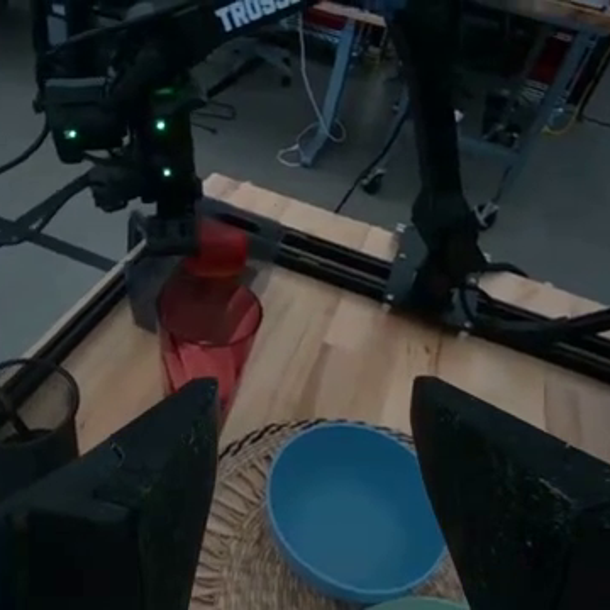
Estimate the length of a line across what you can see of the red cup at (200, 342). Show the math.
Physical size ≈ 8.0 cm
Opposite edges: (159, 327), (247, 359)
Apparent size = √((247 − 159)² + (359 − 327)²) = 94 px
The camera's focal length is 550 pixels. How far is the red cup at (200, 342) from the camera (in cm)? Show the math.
Depth = focal length × physical size / apparent size = 550 × 8.0 / 94 = 46.8 cm
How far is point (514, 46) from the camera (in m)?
2.96
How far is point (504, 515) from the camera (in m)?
0.07
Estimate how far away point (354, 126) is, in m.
3.55
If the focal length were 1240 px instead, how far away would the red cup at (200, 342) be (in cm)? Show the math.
Depth = focal length × physical size / apparent size = 1240 × 8.0 / 94 = 105.5 cm
